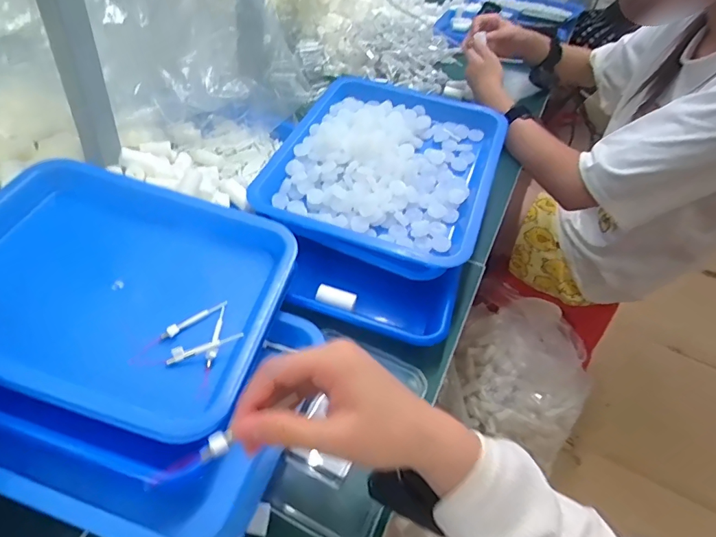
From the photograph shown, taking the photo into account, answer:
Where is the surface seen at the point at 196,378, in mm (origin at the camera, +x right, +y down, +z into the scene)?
(-128, 86, 342)

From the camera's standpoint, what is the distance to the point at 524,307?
42.82 inches

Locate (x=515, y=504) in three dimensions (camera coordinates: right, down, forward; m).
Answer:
(0.090, 0.136, 0.269)

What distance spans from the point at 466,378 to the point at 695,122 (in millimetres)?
638

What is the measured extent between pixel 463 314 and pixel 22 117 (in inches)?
24.72

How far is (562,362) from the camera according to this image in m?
1.098

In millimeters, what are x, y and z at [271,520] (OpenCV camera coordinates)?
(-64, 184, 322)

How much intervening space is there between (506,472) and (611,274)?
0.783m

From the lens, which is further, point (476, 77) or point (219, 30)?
point (476, 77)

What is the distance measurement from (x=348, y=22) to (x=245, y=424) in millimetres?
1004

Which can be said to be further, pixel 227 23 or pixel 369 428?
pixel 227 23

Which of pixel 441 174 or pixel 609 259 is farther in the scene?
pixel 609 259

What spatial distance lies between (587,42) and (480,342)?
65.20 inches

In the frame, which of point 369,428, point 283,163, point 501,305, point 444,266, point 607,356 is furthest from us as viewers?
point 607,356

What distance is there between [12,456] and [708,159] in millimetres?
830

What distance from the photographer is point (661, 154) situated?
65.8cm

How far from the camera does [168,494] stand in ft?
0.975

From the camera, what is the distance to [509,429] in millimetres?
982

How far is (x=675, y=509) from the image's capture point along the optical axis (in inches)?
45.84

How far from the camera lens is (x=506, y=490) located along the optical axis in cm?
27.1

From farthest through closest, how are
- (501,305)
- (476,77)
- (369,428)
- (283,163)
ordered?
1. (501,305)
2. (476,77)
3. (283,163)
4. (369,428)

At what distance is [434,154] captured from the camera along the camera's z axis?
23.86 inches

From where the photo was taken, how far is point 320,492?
336 millimetres
